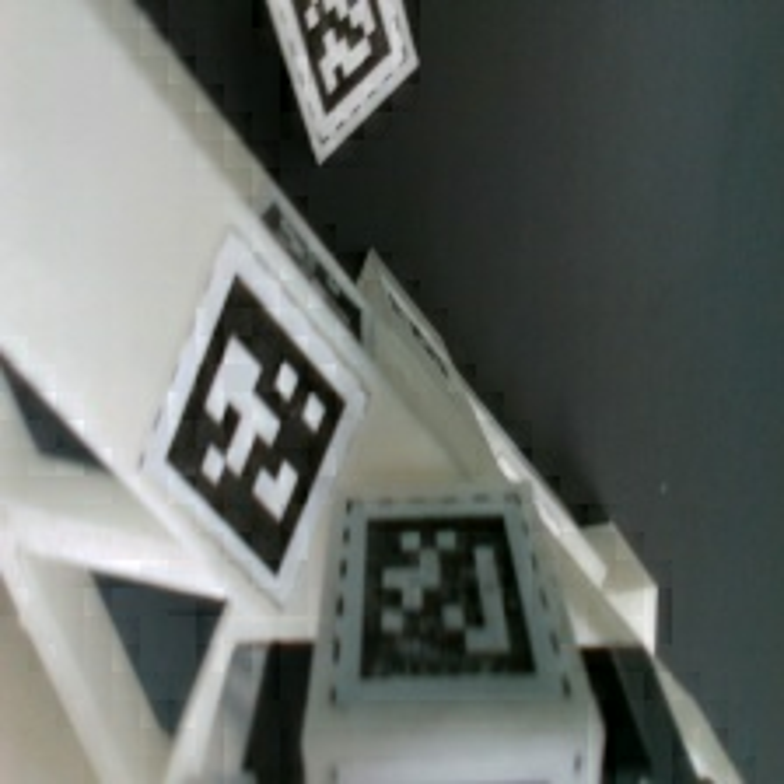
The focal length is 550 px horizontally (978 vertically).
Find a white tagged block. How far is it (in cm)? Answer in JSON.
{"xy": [344, 57], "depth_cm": 14.5}
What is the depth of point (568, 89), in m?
0.182
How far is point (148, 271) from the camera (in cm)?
9.3
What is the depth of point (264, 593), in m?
0.100
